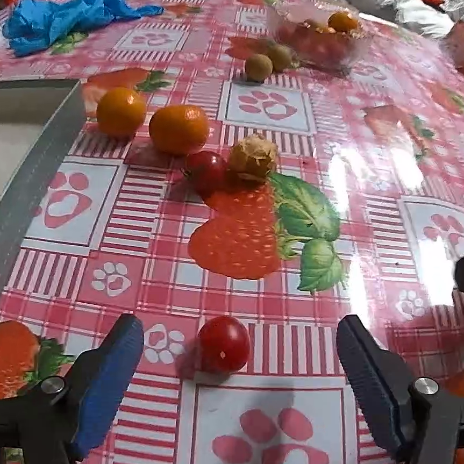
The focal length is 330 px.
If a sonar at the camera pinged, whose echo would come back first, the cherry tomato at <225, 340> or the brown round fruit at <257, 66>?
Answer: the cherry tomato
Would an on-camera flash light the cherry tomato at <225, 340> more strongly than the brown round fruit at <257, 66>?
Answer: yes
